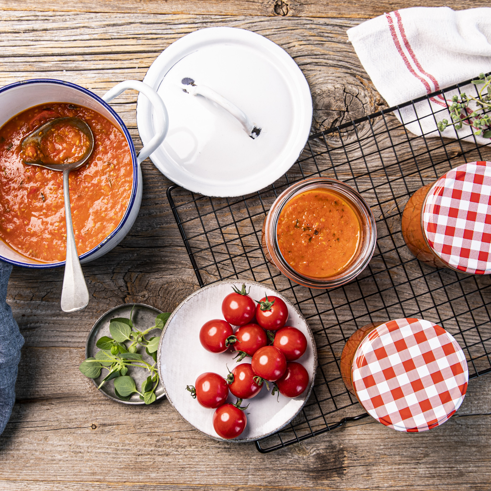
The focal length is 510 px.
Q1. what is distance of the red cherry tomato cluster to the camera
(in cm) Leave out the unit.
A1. 42.0

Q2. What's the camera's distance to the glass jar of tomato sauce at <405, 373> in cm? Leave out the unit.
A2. 41.4

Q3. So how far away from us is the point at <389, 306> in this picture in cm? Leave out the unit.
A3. 45.1

